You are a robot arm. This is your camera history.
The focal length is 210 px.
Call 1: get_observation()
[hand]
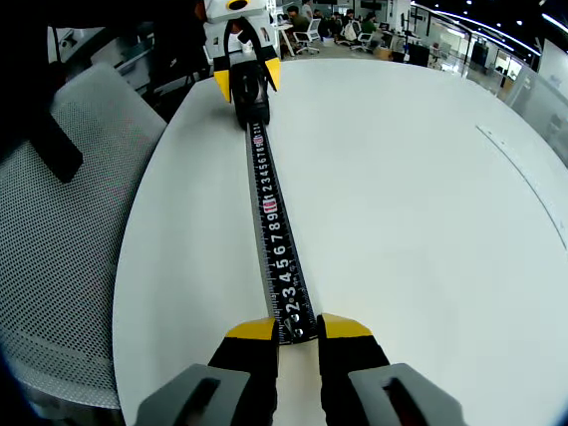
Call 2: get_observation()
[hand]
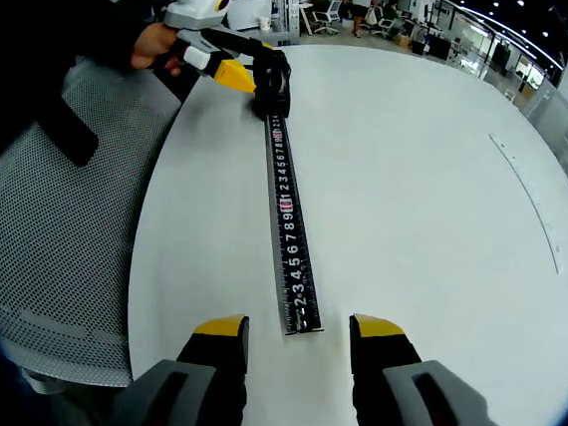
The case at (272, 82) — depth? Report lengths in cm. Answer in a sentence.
I'd say 22.3cm.

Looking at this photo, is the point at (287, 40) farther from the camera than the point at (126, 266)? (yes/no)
Yes

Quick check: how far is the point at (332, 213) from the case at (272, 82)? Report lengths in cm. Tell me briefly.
Roughly 17.5cm in a straight line.

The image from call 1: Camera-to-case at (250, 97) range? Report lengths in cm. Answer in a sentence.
Its depth is about 22.7cm.

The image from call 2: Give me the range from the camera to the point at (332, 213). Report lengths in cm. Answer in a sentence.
The point at (332, 213) sits about 18.3cm away.

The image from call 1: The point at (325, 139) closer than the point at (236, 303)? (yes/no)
No

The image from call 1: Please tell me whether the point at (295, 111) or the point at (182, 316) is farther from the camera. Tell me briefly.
the point at (295, 111)

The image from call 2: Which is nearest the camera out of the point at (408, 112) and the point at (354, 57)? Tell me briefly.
The point at (408, 112).

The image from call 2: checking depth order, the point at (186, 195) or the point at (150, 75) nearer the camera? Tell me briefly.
The point at (186, 195).

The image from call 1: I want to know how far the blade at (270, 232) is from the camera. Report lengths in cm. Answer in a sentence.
That's 15.4cm.

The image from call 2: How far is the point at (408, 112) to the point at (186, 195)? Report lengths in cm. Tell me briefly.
approx 33.5cm

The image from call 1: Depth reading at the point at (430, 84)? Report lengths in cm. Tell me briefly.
About 39.5cm from the camera.

